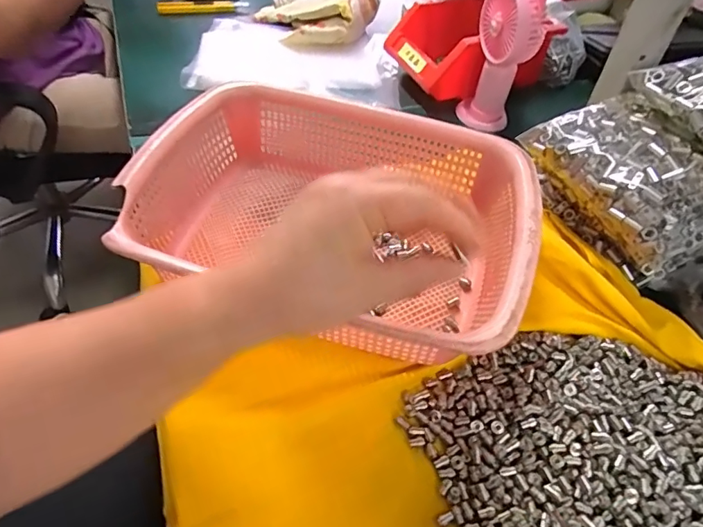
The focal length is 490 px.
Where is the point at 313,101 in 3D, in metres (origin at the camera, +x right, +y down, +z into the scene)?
(-0.035, -0.146, 0.440)

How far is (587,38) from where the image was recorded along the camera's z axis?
66.3 centimetres

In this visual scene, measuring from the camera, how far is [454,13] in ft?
2.07

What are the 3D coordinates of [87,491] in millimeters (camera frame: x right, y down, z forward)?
(-219, 190, 406)

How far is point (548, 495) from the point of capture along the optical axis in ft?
0.97

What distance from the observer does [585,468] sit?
0.994ft

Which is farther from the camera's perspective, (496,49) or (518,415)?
(496,49)

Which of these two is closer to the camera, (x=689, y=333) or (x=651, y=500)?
(x=651, y=500)

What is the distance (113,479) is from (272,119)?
345mm

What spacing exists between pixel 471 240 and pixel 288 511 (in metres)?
0.19

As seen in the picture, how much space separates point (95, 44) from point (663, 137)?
1052mm

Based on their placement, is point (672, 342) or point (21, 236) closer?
point (672, 342)

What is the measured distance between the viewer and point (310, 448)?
312mm

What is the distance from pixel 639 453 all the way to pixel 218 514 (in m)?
0.26

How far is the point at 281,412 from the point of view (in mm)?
324

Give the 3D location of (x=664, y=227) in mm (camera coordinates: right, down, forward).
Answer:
(222, -25, 345)

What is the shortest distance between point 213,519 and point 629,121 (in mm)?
431

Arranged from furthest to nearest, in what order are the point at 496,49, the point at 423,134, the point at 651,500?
the point at 496,49, the point at 423,134, the point at 651,500

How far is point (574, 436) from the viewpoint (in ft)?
1.03

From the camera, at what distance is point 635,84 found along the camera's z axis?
0.41m

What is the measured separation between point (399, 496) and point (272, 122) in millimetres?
336

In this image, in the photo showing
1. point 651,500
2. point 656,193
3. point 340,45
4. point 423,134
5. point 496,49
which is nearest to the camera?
point 651,500

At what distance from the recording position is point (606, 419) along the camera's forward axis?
1.057 feet
